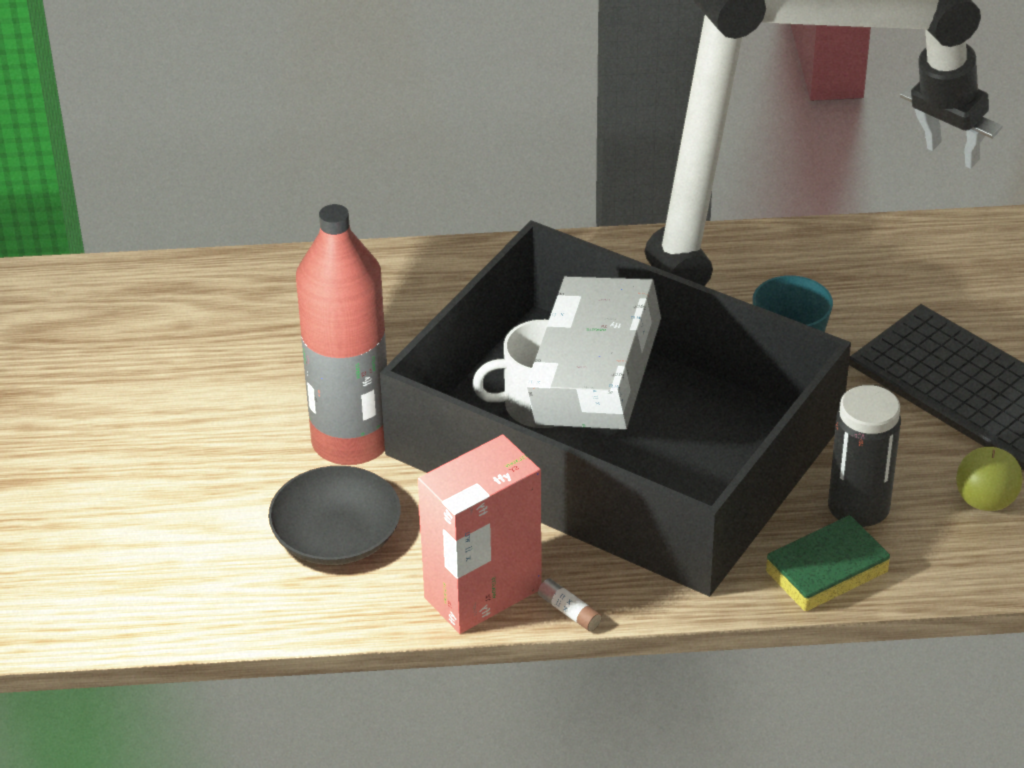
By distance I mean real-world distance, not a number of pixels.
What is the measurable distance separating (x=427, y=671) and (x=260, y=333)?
1.00 m

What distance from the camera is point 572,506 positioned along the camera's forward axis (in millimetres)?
2585

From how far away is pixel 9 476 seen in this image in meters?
2.69

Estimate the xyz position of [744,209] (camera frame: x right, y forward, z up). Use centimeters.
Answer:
(42.0, 452.5, 31.5)

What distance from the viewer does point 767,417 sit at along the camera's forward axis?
2741 mm

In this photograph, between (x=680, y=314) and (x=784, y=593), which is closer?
(x=784, y=593)

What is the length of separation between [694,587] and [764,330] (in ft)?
1.04

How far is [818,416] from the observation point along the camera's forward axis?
2.65m

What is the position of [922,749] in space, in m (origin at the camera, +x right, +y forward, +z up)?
(0.590, 3.599, -0.525)

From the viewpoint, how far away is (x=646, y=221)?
14.359 ft

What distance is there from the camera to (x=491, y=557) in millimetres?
2476

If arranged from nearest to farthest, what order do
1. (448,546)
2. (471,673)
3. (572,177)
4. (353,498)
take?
1. (448,546)
2. (353,498)
3. (471,673)
4. (572,177)

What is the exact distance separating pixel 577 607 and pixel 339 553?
0.26 m

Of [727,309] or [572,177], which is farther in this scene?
[572,177]

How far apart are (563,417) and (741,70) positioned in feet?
7.74

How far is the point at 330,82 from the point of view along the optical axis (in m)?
4.83

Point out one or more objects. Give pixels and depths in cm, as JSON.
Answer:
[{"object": "sponge", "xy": [827, 563], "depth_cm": 254.7}, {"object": "jar", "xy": [864, 455], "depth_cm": 254.3}]

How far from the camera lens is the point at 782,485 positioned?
262.6 centimetres
